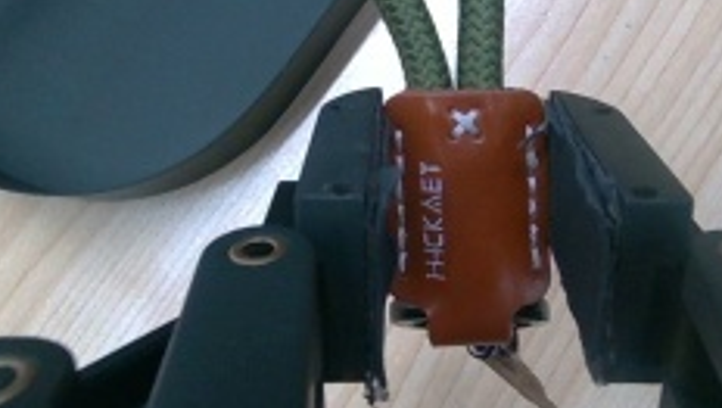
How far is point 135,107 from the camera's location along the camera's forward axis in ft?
0.773

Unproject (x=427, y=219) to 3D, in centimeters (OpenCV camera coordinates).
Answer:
(1.0, 0.2, 10.3)

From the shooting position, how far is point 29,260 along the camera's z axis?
23.7 centimetres

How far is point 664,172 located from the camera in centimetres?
8.2

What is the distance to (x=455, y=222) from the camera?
10.2 centimetres

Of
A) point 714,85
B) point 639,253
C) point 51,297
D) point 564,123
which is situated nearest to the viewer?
point 639,253

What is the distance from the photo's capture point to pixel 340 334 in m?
0.086

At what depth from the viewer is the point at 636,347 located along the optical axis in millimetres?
82

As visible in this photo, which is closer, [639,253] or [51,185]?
[639,253]

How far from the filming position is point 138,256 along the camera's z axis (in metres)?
0.233

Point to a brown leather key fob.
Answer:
(465, 244)

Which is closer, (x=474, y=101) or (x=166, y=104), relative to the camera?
(x=474, y=101)

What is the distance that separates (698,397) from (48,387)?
67mm

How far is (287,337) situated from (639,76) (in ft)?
0.622

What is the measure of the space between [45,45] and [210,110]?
64 millimetres

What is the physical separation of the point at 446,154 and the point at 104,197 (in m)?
0.147

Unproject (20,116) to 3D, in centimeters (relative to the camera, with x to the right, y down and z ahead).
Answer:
(-11.6, -3.0, 24.0)

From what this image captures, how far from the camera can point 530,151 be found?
0.102 metres
